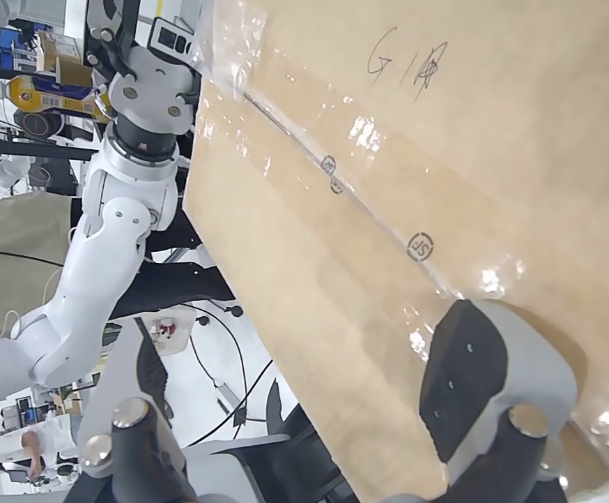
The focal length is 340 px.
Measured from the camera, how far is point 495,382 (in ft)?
0.236

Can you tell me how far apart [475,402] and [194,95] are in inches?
13.64

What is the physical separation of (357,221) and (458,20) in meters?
0.078

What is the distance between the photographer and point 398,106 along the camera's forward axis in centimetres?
12.4

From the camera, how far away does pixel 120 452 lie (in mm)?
66

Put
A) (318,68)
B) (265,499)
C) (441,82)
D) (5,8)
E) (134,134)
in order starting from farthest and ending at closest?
(5,8) > (265,499) > (134,134) > (318,68) > (441,82)

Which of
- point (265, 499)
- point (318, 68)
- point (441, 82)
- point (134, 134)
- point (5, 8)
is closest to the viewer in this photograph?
point (441, 82)

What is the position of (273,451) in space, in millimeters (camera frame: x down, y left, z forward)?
(428, 68, 672)

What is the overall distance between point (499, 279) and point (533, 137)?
0.042m

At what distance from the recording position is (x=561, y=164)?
8.5 centimetres

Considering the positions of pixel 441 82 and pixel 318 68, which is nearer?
pixel 441 82

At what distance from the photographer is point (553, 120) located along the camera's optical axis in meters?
0.086

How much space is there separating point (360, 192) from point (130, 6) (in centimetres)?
65.7

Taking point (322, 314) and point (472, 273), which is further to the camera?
point (322, 314)

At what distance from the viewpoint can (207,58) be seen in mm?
242

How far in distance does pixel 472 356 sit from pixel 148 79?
35.1 centimetres

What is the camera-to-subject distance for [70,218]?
2.521 feet

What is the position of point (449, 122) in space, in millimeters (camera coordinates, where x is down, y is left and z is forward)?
(-42, -48, 110)

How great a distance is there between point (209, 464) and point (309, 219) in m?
0.533

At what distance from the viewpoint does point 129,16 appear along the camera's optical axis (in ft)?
1.914

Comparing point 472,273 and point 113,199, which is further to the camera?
point 113,199

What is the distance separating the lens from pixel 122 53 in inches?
11.79

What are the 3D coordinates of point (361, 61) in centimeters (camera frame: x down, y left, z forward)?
(-7.5, -2.3, 13.6)
